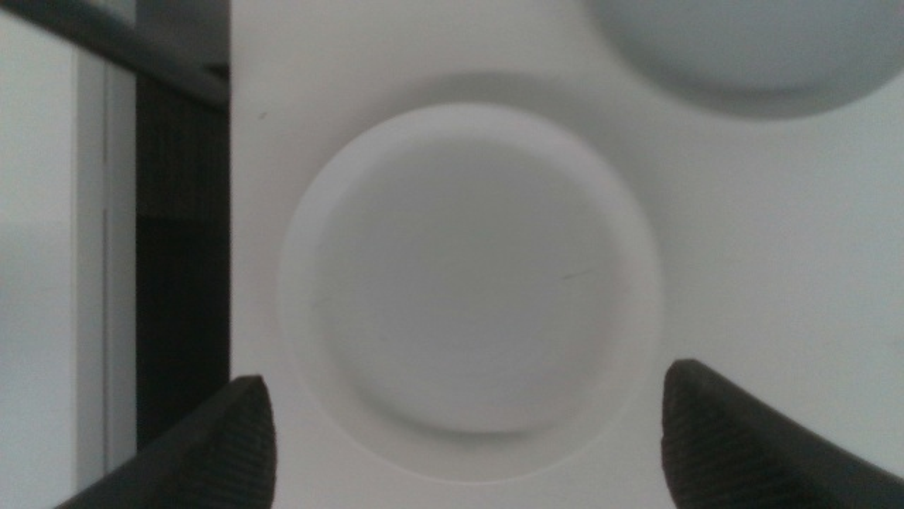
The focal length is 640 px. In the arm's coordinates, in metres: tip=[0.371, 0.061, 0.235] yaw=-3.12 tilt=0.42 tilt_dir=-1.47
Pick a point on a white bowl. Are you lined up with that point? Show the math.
White bowl: at (473, 269)
Going straight down, the gripper lands at: (479, 336)
Gap right in the picture ≈ -0.001 m
Gap up in the picture ≈ 0.035 m
Picture right, in the arm's axes = (cos(yaw), sin(yaw)) = (cos(-3.12), sin(-3.12)) = (-1.000, -0.022)
Picture up, in the arm's axes = (-sin(yaw), cos(yaw)) = (0.022, -1.000)
Move = gap right · picture right + gap up · picture up = -0.001 · (-1.000, -0.022) + 0.035 · (0.022, -1.000) = (0.002, -0.035) m
Goal = tip + move = (0.371, 0.061) + (0.002, -0.035) = (0.373, 0.026) m
Distance to move = √(0.002² + (-0.035)²) = 0.035 m
Lined up (within 0.02 m)? 0.035 ≥ 0.02, so no
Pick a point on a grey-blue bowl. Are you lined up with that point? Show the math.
Grey-blue bowl: at (747, 51)
Going straight down, the gripper lands at: (479, 336)
Gap right in the picture ≈ 0.140 m
Gap up in the picture ≈ 0.139 m
Picture right, in the arm's axes = (cos(yaw), sin(yaw)) = (cos(-3.12), sin(-3.12)) = (-1.000, -0.022)
Picture up, in the arm's axes = (-sin(yaw), cos(yaw)) = (0.022, -1.000)
Move = gap right · picture right + gap up · picture up = 0.140 · (-1.000, -0.022) + 0.139 · (0.022, -1.000) = (-0.137, -0.142) m
Goal = tip + move = (0.371, 0.061) + (-0.137, -0.142) = (0.234, -0.081) m
Distance to move = √((-0.137)² + (-0.142)²) = 0.197 m
Lined up (within 0.02 m)? 0.197 ≥ 0.02, so no
